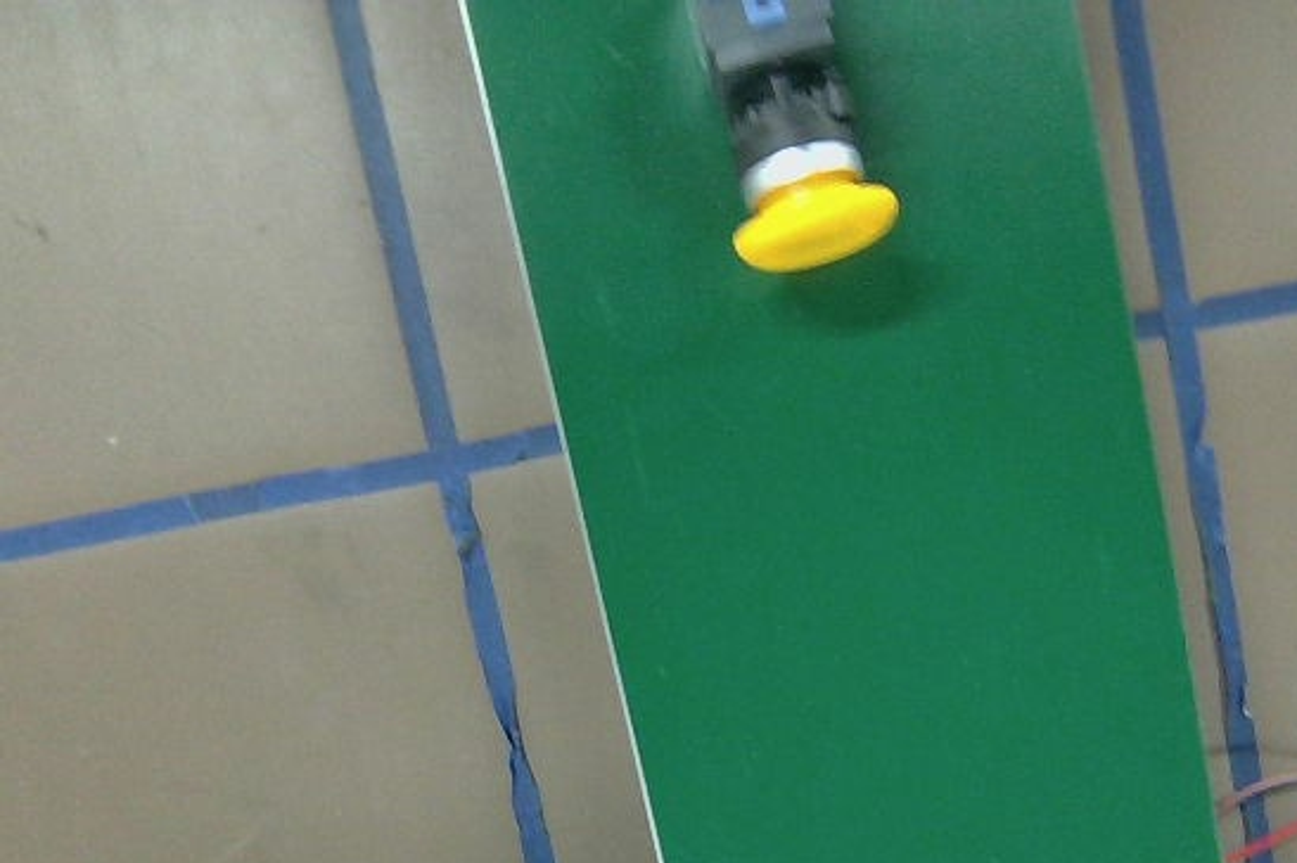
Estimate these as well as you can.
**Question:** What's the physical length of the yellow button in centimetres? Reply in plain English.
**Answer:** From one end to the other, the yellow button is roughly 3.7cm.

